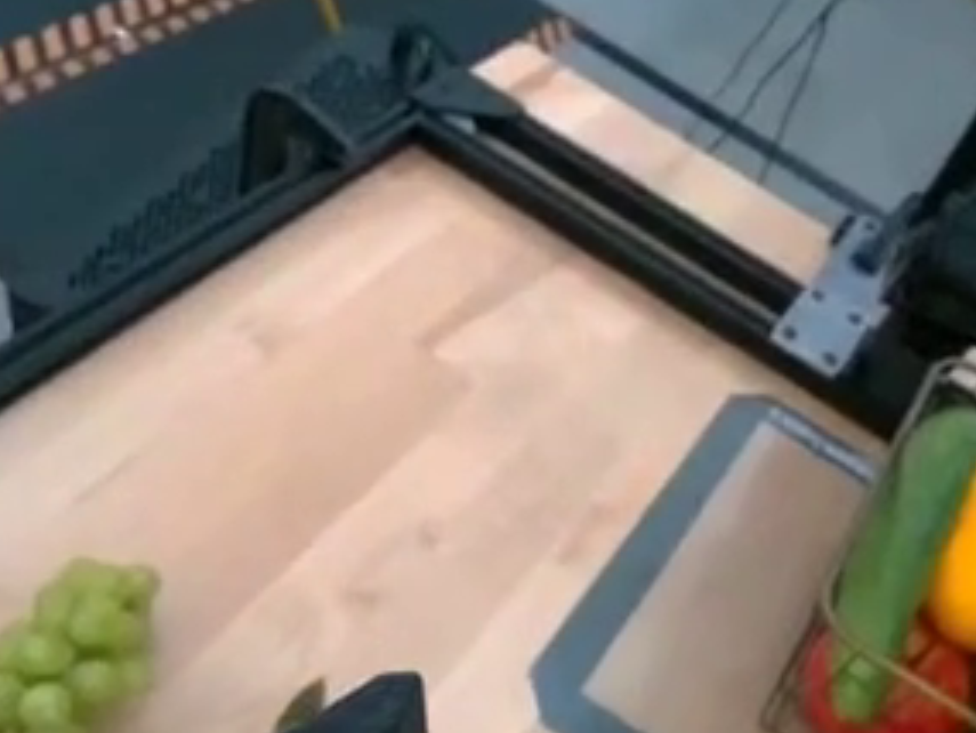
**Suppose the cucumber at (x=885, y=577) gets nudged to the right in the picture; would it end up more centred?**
No.

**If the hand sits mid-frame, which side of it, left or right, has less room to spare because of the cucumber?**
Right.

